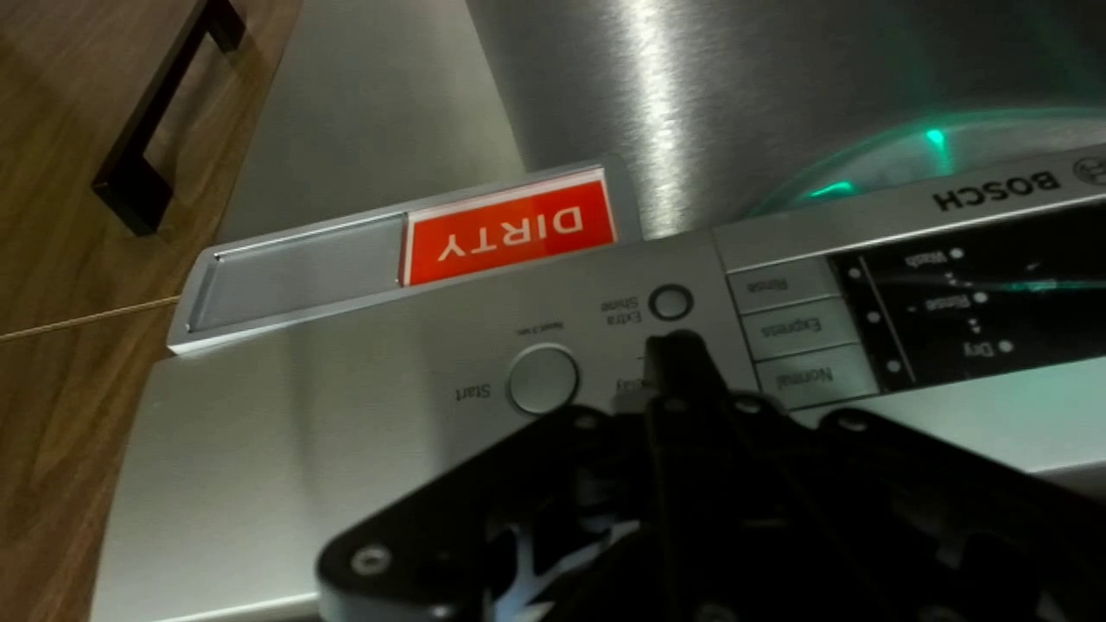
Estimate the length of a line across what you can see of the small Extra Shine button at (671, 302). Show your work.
Actual size ≈ 1.3 cm
Edge pixels: (649, 302), (693, 302)
Size in pixels = 693 - 649 = 44 px
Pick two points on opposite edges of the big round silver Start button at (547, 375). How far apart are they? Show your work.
Actual size ≈ 2.3 cm
Edge pixels: (506, 393), (576, 363)
Size in pixels = √((576 - 506)² + (393 - 363)²) = 76 px
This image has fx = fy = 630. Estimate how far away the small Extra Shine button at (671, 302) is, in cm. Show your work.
Distance from the camera = focal length · actual size / size in pixels = 630 · 1.3 / 44 = 18.6 cm
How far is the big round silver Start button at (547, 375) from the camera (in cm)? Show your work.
Distance from the camera = focal length · actual size / size in pixels = 630 · 2.3 / 76 = 19.1 cm
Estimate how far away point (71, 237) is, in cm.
34.2
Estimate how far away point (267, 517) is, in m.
0.185
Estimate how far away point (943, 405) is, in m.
0.161
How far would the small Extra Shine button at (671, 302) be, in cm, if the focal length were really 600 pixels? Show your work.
Distance from the camera = focal length · actual size / size in pixels = 600 · 1.3 / 44 = 17.7 cm
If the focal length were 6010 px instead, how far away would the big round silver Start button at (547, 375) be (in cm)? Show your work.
Distance from the camera = focal length · actual size / size in pixels = 6010 · 2.3 / 76 = 181.9 cm
